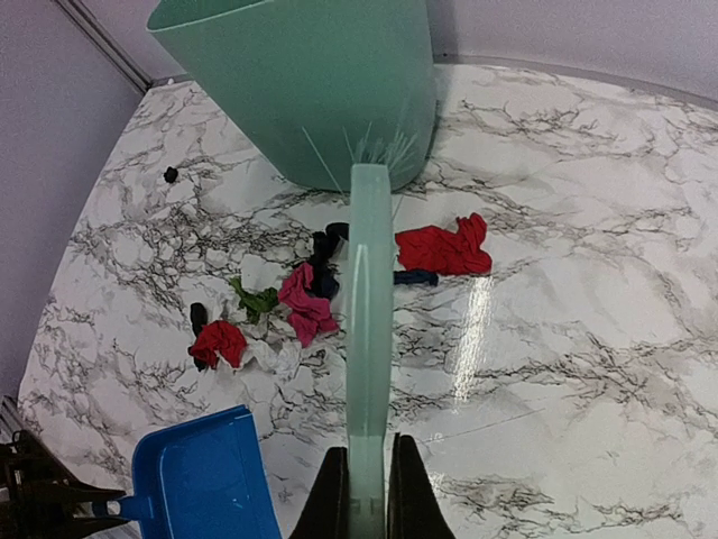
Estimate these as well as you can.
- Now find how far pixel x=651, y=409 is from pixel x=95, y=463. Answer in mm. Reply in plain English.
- Pixel x=651, y=409 lies at a distance from pixel x=95, y=463 of about 659 mm.
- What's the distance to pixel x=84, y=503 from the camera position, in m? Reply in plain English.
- From where the picture was taken, pixel x=84, y=503 is about 0.231 m away.
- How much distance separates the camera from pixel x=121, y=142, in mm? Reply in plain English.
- Looking through the camera, pixel x=121, y=142 is about 645 mm away.
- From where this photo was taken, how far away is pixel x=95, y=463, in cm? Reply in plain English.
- The depth of pixel x=95, y=463 is 40.8 cm.
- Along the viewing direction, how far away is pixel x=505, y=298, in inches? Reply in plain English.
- In camera coordinates, pixel x=505, y=298 has a depth of 13.5 in.
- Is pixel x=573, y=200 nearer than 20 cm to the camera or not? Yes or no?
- No
